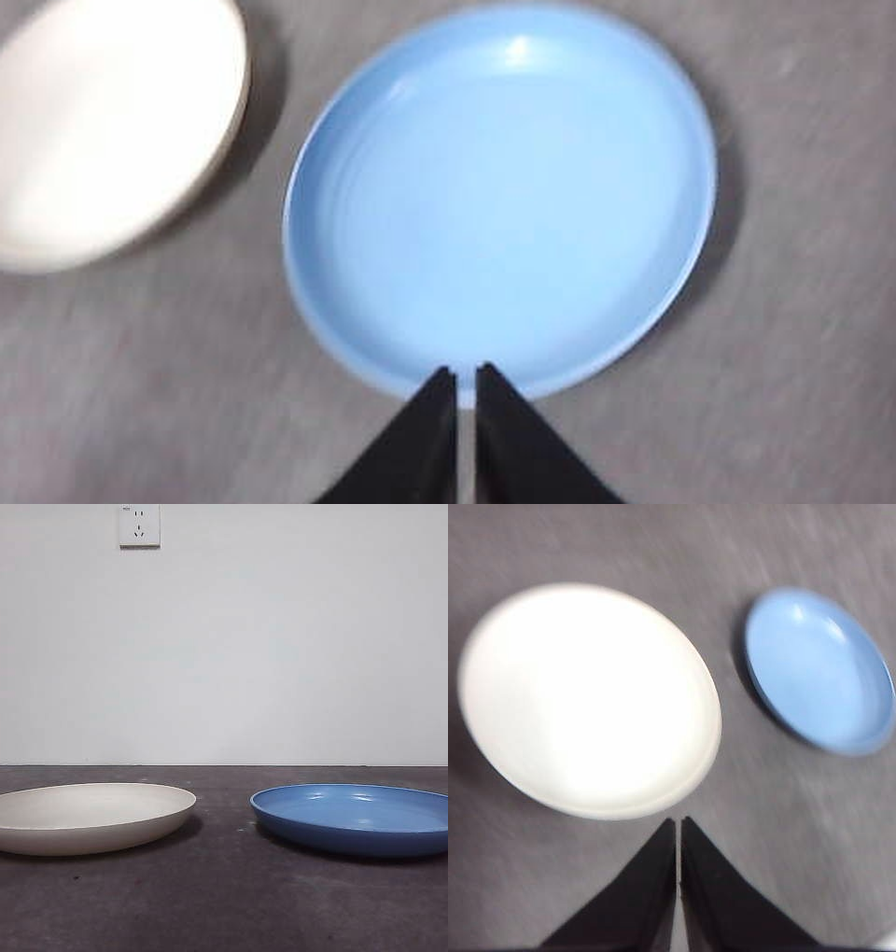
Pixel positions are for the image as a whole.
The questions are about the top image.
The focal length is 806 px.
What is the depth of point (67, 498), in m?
0.39
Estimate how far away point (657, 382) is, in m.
0.33
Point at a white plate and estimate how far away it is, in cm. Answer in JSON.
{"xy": [99, 109], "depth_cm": 48.9}
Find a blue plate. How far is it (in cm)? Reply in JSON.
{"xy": [500, 194], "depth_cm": 38.3}
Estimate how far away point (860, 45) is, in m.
0.36
